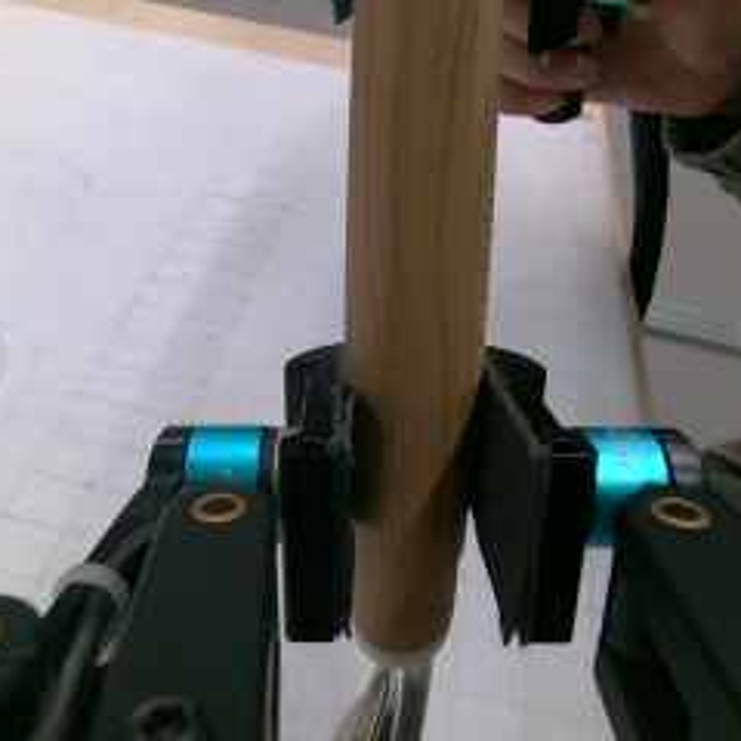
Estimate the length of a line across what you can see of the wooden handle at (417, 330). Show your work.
Actual span ≈ 1.8 cm
Edges: (346, 328), (482, 333)
Span in pixels = √((482 − 346)² + (333 − 328)²) = 136 px
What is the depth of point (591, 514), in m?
0.07
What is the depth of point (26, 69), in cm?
45.6
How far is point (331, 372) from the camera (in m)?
0.09
